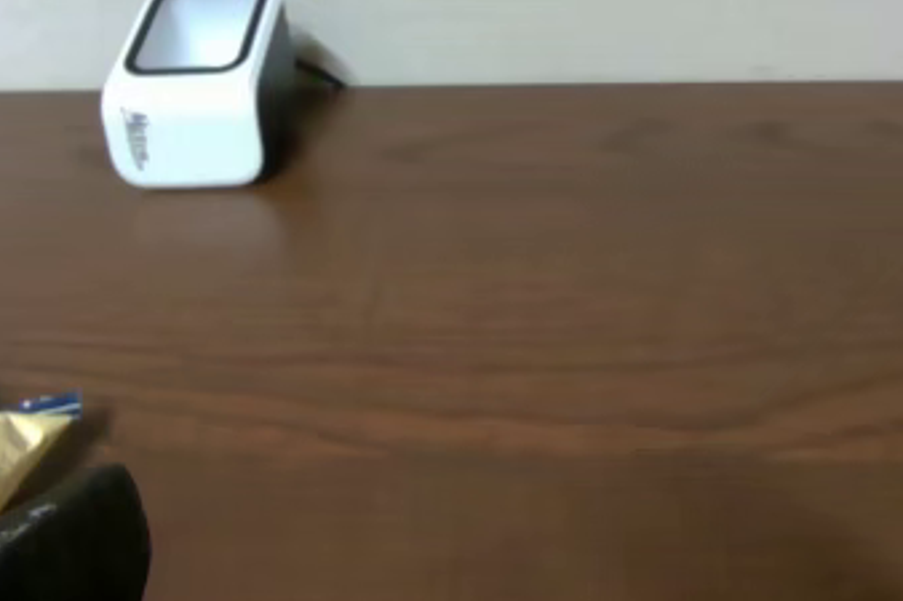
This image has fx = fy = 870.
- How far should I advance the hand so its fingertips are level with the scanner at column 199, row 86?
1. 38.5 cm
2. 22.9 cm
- 1
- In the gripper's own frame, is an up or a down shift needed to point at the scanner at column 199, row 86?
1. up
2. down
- 2
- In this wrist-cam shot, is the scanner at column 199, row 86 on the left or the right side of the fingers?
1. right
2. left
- 2
